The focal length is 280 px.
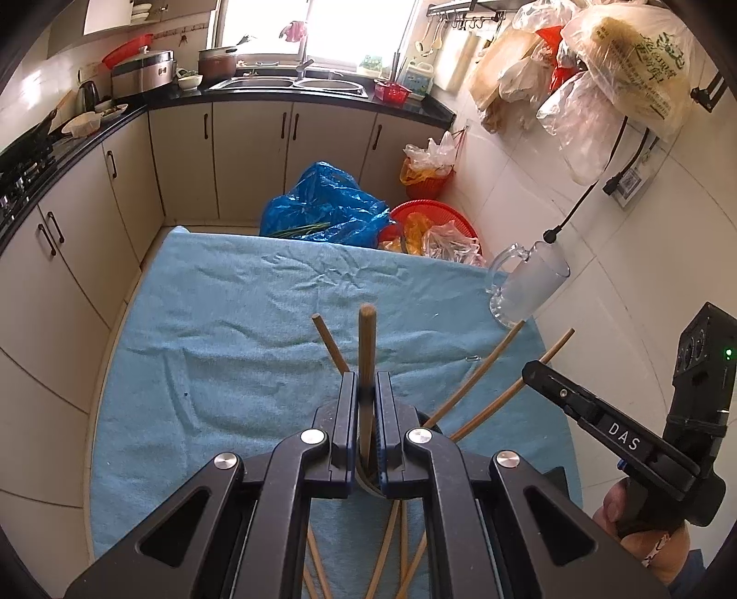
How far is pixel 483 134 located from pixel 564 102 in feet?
1.760

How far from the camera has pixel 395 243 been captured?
2.459ft

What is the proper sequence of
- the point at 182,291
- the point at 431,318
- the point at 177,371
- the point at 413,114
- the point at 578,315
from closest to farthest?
the point at 177,371, the point at 182,291, the point at 431,318, the point at 578,315, the point at 413,114

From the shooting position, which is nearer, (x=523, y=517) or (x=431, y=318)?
(x=523, y=517)

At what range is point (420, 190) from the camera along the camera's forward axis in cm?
109.0

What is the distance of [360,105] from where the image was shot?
3.222 ft

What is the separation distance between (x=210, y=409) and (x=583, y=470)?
2.336ft

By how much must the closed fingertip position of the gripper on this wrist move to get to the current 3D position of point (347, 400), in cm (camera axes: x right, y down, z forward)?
(-0.7, 0.0, -2.9)

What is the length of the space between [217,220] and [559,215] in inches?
61.65

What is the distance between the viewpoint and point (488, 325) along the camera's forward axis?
45.9cm

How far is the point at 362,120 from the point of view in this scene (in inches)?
40.89

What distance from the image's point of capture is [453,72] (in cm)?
91.8

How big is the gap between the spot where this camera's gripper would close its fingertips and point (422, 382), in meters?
0.254

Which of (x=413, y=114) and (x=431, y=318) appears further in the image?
(x=413, y=114)

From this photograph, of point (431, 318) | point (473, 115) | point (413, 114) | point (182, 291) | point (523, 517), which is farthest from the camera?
point (413, 114)

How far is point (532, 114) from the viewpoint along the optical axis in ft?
1.808

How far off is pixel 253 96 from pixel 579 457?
1604mm

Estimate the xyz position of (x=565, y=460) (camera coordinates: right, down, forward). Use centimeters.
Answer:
(32.7, 25.3, 32.8)

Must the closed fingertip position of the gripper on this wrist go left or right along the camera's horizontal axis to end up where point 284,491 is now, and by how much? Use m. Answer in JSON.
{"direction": "left", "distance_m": 0.019}

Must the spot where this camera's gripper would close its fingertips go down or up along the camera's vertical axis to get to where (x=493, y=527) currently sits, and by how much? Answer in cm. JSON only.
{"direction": "down", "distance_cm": 2.2}

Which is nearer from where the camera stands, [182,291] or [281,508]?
[281,508]

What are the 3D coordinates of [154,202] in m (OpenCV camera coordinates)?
(-1.126, -0.556, 1.112)

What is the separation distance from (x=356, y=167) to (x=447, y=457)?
1.366 m

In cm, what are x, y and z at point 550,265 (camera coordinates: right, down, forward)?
(29.7, -6.7, 38.4)

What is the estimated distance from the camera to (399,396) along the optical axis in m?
0.343

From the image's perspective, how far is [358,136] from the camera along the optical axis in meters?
1.100

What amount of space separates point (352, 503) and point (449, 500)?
0.871ft
